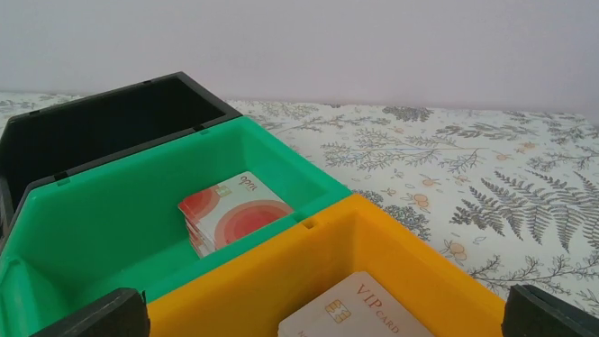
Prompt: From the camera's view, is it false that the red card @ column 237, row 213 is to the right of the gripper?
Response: Yes

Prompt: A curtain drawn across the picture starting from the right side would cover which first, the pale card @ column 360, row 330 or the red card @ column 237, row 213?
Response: The pale card

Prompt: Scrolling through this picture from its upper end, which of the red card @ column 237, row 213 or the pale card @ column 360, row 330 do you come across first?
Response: The red card

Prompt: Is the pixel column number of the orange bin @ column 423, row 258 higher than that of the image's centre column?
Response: Yes

